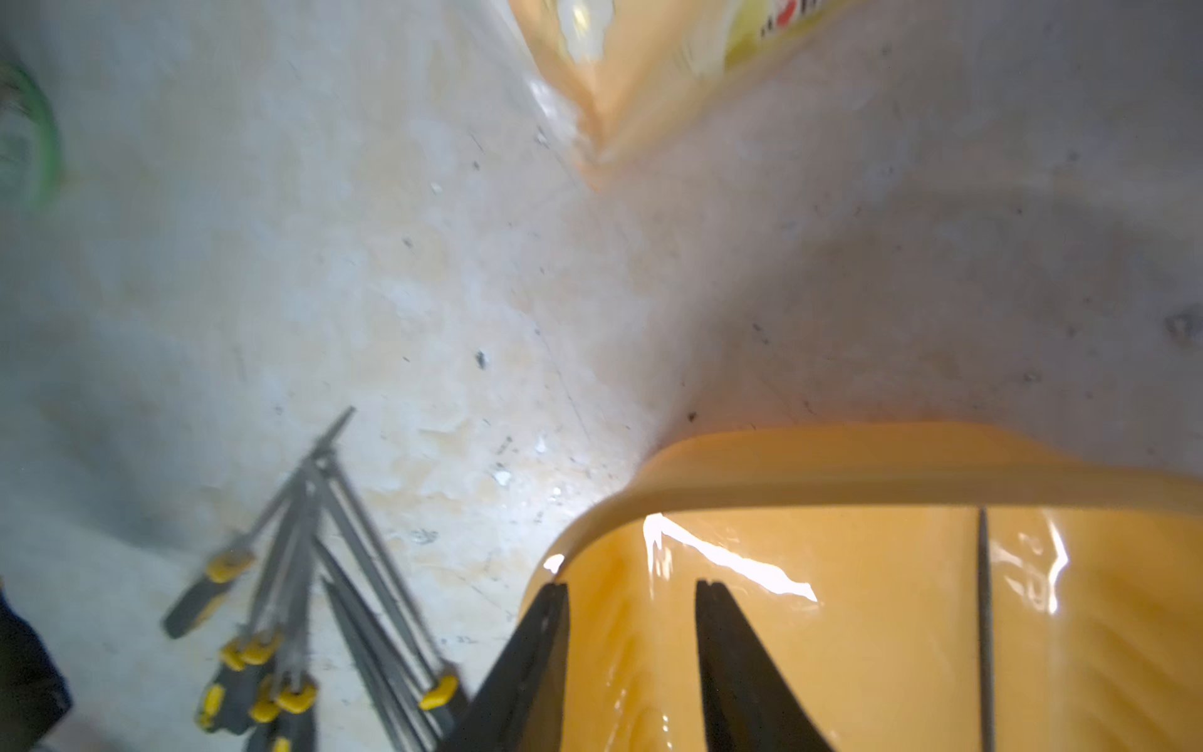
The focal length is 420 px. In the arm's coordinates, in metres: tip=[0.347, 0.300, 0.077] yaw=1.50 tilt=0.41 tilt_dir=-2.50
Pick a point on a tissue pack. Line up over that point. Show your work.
Tissue pack: pixel (650, 71)
Where the gripper would land: (668, 484)
Error right in the picture ≈ 0.000 m
Error up in the picture ≈ 0.114 m
Picture right, in the arm's axes = (cos(yaw), sin(yaw)) = (cos(1.50), sin(1.50)) = (0.071, 0.997)
Picture up, in the arm's axes = (-sin(yaw), cos(yaw)) = (-0.997, 0.071)
Move = error right × picture right + error up × picture up = 0.000 × (0.071, 0.997) + 0.114 × (-0.997, 0.071) = (-0.114, 0.008) m
Target = tip + move = (0.347, 0.300) + (-0.114, 0.008) = (0.233, 0.308) m
Length of the move = √((-0.114)² + 0.008²) = 0.114 m
Lined up before moving (within 0.02 m)? 0.114 ≥ 0.02, so no
